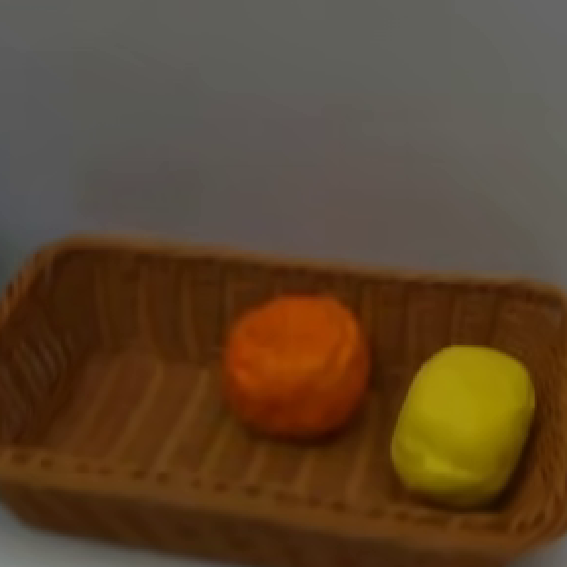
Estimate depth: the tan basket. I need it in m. 0.642 m
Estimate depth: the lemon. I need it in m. 0.528 m
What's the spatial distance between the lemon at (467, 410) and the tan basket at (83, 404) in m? 0.215 m
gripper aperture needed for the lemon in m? 0.057 m
